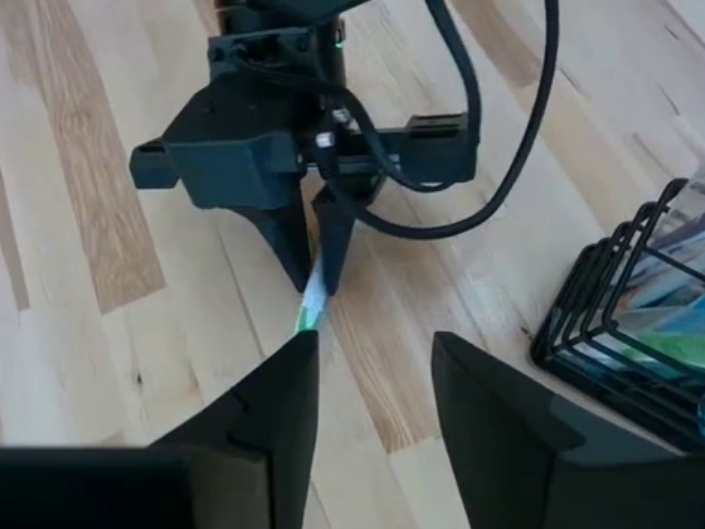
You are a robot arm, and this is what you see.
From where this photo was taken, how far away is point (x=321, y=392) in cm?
About 28.0 cm.
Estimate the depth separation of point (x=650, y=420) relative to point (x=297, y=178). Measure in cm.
Looks like 4.9 cm.
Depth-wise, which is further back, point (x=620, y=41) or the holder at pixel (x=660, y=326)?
point (x=620, y=41)
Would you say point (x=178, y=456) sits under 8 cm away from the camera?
Yep.
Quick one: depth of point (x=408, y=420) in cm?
Estimated at 27.4 cm.
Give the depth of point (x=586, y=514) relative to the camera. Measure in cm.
5.3 cm from the camera.
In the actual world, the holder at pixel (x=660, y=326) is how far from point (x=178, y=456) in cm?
I get 20.4 cm.
